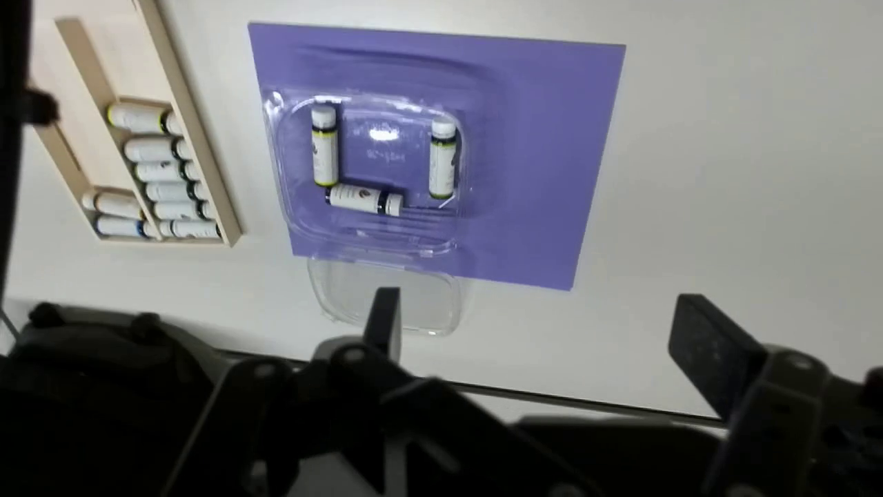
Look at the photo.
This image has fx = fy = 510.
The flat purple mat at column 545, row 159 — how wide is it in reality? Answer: 330 mm
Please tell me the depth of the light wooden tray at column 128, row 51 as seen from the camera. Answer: 492 mm
